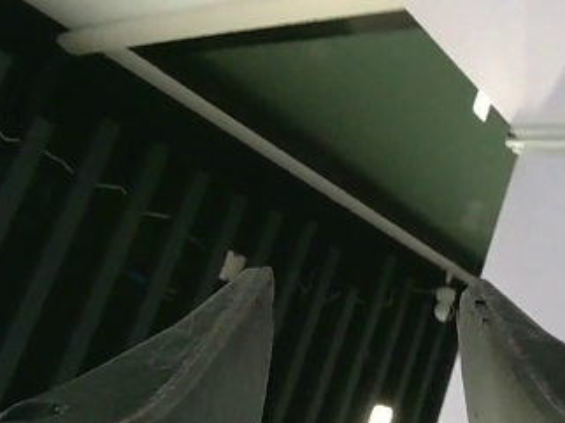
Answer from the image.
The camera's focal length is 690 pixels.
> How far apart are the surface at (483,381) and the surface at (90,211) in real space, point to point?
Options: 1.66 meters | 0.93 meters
1.66 meters
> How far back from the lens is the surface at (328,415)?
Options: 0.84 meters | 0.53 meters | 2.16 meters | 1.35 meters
2.16 meters
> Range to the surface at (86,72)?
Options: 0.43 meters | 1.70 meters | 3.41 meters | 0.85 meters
1.70 meters
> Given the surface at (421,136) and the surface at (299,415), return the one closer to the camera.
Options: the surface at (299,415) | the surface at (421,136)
the surface at (421,136)
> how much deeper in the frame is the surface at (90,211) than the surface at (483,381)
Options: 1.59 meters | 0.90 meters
1.59 meters
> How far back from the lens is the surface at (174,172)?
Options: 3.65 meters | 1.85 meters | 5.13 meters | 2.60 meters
1.85 meters
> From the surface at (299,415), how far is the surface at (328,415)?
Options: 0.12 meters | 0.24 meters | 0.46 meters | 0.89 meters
0.12 meters
